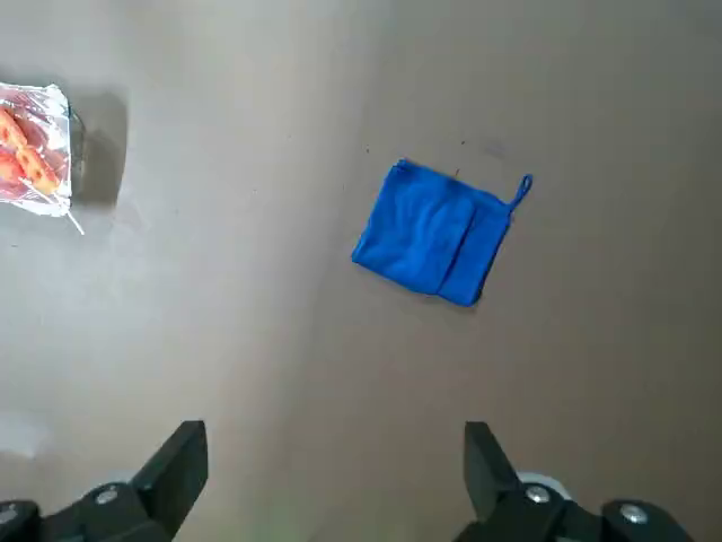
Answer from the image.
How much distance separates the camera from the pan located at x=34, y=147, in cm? about 54.5 centimetres
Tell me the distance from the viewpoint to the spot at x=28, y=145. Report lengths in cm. about 54.5 centimetres
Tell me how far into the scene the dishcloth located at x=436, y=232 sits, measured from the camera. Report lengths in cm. about 56.4 centimetres
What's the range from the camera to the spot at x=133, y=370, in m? about 0.616 metres
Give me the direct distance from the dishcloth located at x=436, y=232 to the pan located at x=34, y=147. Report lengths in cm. about 51.9 centimetres
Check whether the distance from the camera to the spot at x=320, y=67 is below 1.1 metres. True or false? true
